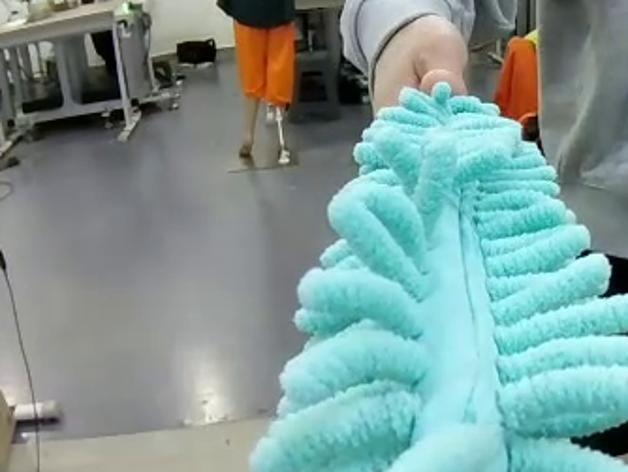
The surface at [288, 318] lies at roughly 7 feet from the camera.
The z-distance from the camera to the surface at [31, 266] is 9 feet.
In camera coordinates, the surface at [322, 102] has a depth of 14 feet.
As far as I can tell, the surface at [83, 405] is 6 feet from the camera.
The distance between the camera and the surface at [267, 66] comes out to 11 feet.
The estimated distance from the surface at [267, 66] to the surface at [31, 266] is 5 feet.
